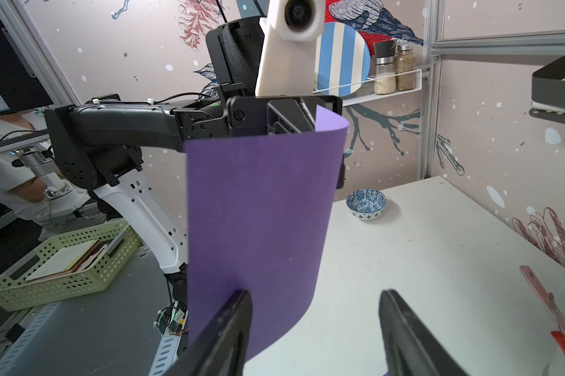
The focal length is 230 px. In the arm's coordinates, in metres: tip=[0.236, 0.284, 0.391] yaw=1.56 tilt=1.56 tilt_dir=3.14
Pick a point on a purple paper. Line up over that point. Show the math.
Purple paper: pixel (236, 259)
Spot straight below the gripper: below the picture
Error right in the picture ≈ -0.027 m
Error up in the picture ≈ -0.001 m
Picture right, in the arm's axes = (cos(yaw), sin(yaw)) = (cos(1.56), sin(1.56)) = (0.011, 1.000)
Picture up, in the arm's axes = (-sin(yaw), cos(yaw)) = (-1.000, 0.011)
Move = error right * picture right + error up * picture up = -0.027 * (0.011, 1.000) + (-0.001) * (-1.000, 0.011) = (0.001, -0.027) m
Target = tip + move = (0.236, 0.284) + (0.001, -0.027) = (0.237, 0.257) m
Length of the move = sqrt(0.001^2 + (-0.027)^2) = 0.027 m
Lined up before moving (within 0.02 m)? 0.027 >= 0.02, so no
